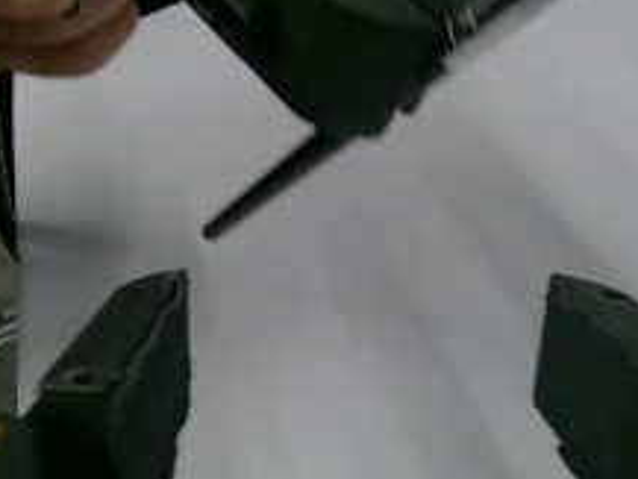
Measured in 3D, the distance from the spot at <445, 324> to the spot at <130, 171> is 0.200 m.
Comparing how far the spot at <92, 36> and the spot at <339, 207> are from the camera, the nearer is the spot at <92, 36>.
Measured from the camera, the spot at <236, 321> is 0.252 m away.
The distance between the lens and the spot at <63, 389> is 0.069 m.
